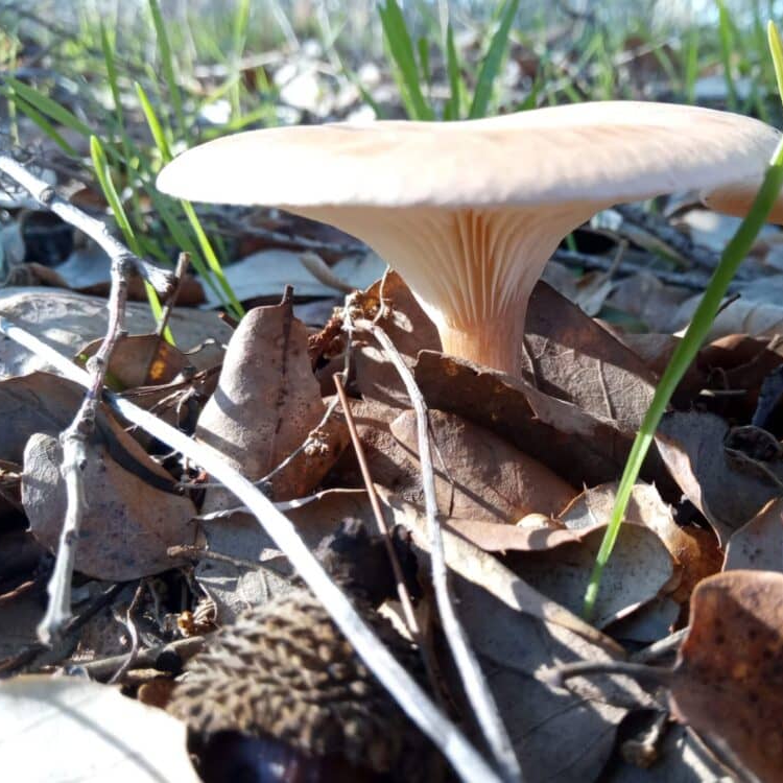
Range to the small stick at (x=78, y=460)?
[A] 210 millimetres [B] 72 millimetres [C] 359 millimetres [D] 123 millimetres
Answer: [D] 123 millimetres
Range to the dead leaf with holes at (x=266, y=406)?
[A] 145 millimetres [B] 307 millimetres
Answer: [A] 145 millimetres
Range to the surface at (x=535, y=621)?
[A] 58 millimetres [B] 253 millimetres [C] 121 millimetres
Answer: [C] 121 millimetres
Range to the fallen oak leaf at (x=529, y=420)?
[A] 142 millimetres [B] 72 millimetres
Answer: [A] 142 millimetres
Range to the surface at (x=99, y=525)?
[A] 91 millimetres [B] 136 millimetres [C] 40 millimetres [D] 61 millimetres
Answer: [B] 136 millimetres
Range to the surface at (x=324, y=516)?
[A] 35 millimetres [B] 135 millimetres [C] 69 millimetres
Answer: [B] 135 millimetres
